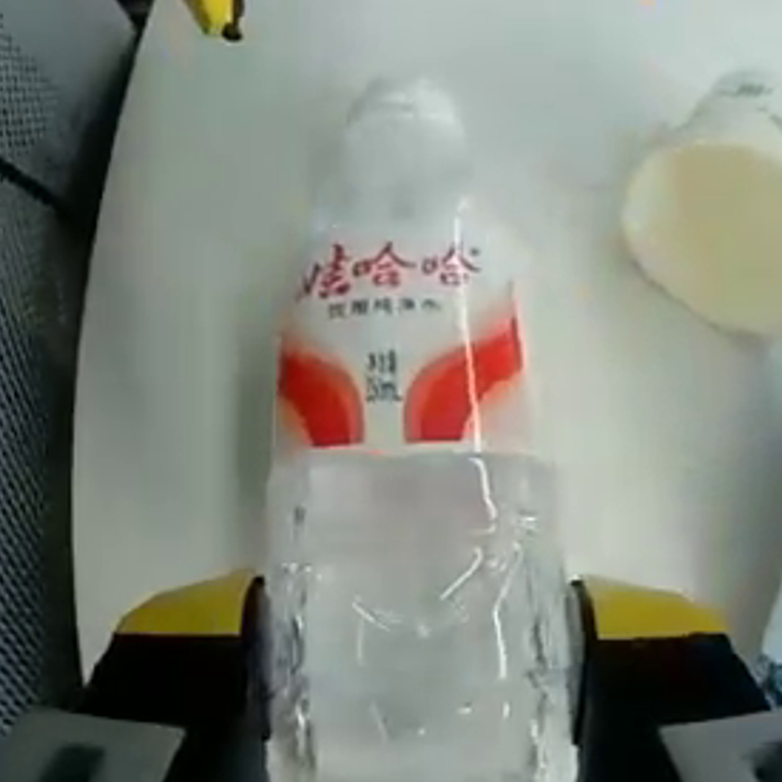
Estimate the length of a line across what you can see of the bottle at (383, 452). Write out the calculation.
Physical size ≈ 4.4 cm
Endpoints: (274, 452), (533, 452)
Size in the image = 533 - 274 = 259 px
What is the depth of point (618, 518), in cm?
14.5
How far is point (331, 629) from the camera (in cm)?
8.4
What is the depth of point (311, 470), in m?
0.096
